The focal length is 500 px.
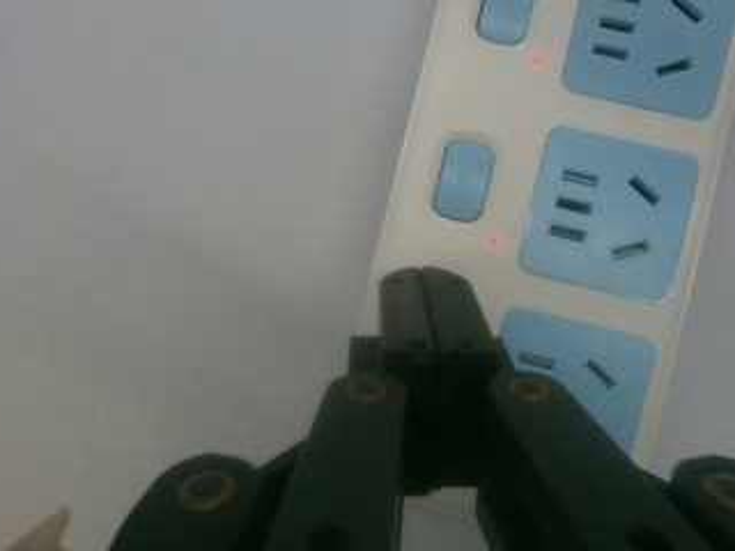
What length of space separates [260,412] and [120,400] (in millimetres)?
42

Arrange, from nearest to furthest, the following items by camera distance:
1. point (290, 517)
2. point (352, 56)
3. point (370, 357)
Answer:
point (290, 517) → point (370, 357) → point (352, 56)

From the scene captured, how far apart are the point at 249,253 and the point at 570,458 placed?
4.29 inches

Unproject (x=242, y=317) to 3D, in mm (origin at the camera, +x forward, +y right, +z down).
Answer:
(145, -36, 12)

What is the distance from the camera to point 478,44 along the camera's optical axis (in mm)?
114

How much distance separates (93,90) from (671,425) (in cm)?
19.3

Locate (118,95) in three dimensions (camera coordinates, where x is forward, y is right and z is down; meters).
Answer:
(0.149, -0.074, -0.054)

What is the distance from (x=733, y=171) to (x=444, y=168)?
0.089 metres

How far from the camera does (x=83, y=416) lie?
147 millimetres

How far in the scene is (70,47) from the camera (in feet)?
0.491

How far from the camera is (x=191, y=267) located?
0.146 m

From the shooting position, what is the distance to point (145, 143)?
148 millimetres

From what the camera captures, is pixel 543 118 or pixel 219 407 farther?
pixel 219 407

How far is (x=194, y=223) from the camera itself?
0.147 metres

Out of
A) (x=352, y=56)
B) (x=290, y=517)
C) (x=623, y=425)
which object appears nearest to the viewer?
(x=290, y=517)

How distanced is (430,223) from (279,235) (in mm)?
51

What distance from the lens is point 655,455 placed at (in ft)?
0.449

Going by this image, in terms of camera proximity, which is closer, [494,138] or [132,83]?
[494,138]

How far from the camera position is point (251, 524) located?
5.3cm

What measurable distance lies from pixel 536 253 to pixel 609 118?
3.5 centimetres

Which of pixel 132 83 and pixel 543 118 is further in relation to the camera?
pixel 132 83

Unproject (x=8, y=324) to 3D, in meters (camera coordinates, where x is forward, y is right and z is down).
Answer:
(0.149, -0.107, 0.015)

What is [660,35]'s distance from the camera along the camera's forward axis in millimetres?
110
